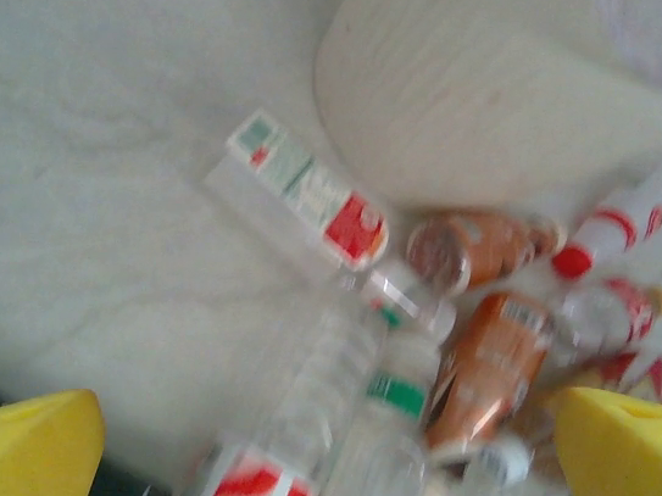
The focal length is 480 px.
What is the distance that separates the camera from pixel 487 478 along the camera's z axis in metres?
0.359

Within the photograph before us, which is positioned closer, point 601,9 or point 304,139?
point 601,9

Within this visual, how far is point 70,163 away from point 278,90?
0.165m

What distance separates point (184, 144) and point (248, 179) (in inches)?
3.30

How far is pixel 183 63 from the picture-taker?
35.2 centimetres

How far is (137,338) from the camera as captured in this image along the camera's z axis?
0.957 feet

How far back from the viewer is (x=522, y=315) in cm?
34.7

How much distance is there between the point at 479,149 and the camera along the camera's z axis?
0.925 ft

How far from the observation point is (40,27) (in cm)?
31.5

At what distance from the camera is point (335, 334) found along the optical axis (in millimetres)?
332

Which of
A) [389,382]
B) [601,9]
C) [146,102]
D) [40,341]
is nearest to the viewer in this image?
[601,9]

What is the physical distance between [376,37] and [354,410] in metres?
0.231

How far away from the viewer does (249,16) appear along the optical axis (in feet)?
1.273

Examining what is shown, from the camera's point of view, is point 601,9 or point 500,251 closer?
point 601,9

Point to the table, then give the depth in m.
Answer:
(76, 209), 0.295 m

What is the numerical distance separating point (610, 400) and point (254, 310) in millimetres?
264

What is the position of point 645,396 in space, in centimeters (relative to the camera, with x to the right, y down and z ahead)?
(24.1, 11.4, 36.9)

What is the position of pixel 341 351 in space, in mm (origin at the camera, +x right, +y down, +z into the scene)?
(7, 68, 319)
